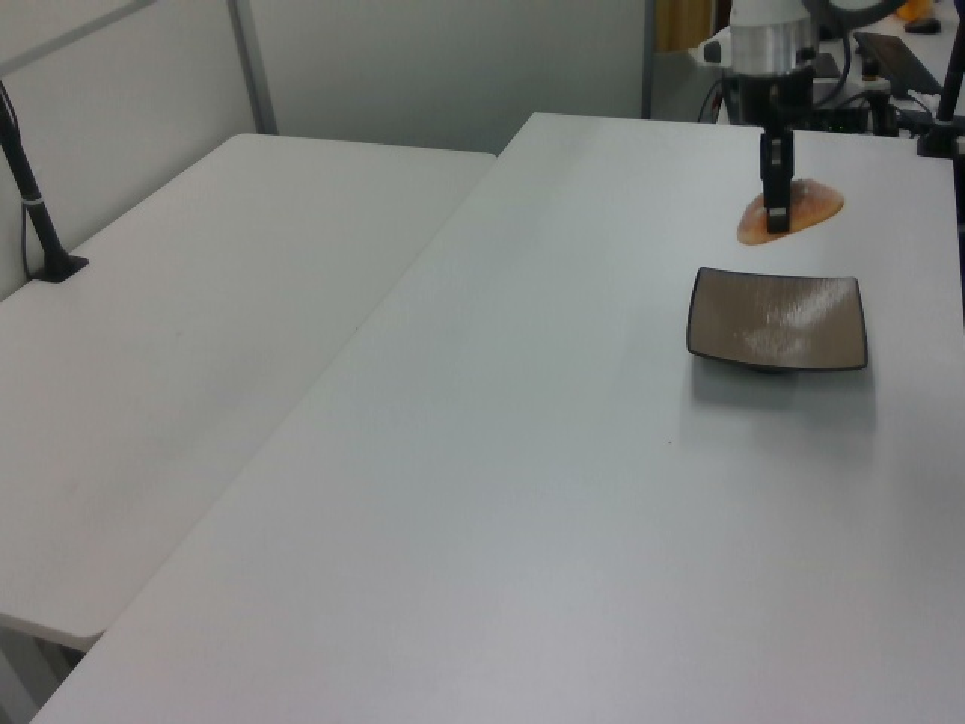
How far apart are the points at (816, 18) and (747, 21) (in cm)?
9.7
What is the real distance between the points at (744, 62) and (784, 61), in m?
0.041
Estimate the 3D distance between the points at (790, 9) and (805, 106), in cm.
10.4
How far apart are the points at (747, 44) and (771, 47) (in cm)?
2.5
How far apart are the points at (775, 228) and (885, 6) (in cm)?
28.0
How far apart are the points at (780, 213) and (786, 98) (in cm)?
12.8
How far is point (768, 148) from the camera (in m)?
0.977
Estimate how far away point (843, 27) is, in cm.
83.3
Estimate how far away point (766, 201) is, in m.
1.000
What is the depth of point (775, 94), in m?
0.952
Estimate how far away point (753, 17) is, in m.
0.919
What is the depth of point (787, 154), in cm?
99.5
